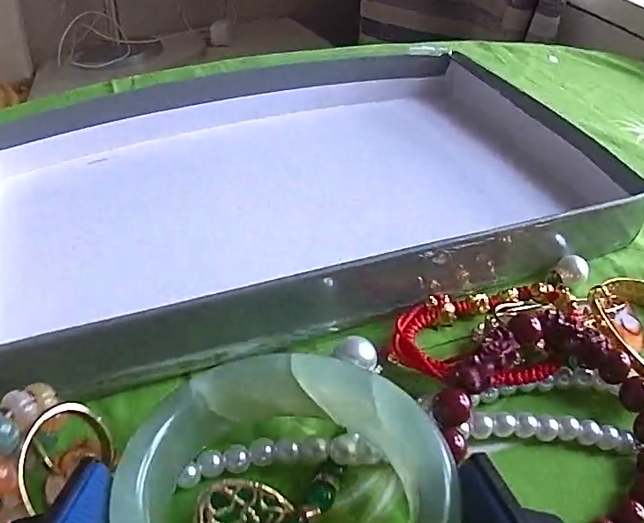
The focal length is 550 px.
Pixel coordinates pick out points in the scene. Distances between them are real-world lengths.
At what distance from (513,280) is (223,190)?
13.2 cm

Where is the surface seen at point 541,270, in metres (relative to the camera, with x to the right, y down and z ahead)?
(0.088, 0.002, 0.206)

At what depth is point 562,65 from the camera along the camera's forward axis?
0.437 m

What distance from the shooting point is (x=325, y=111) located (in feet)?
1.024

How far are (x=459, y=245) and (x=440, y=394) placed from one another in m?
0.052

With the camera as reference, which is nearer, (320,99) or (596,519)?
(596,519)

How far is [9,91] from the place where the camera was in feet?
2.595

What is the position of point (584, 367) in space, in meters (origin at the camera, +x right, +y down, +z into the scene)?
(0.086, 0.033, 0.162)

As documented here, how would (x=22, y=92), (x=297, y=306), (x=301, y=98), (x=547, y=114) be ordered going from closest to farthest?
(x=297, y=306) < (x=547, y=114) < (x=301, y=98) < (x=22, y=92)

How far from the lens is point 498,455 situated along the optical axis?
0.480 feet

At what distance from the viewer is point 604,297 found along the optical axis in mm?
198

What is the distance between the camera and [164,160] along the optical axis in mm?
266

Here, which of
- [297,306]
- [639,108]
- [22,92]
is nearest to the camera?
[297,306]

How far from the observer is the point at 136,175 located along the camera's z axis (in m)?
0.255

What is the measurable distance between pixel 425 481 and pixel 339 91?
0.836ft

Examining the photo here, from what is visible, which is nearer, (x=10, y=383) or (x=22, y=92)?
(x=10, y=383)

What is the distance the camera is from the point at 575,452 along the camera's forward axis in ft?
0.483

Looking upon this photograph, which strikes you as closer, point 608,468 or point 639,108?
point 608,468

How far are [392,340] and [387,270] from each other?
0.024m

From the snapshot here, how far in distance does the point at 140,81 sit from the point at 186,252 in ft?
0.676

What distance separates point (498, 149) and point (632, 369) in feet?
0.532

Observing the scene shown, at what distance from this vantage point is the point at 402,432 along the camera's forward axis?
11.9cm

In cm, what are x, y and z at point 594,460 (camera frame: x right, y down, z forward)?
(8.5, 5.8, 14.5)
